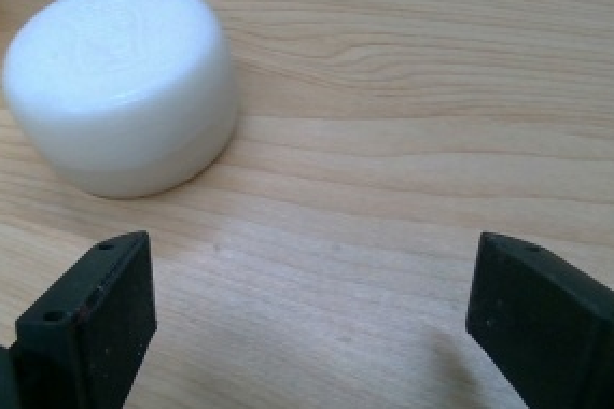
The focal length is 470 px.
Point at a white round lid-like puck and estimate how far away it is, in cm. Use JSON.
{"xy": [119, 87], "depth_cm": 11.8}
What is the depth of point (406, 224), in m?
0.131
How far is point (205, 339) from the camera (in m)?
0.118
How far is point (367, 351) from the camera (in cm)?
11.3
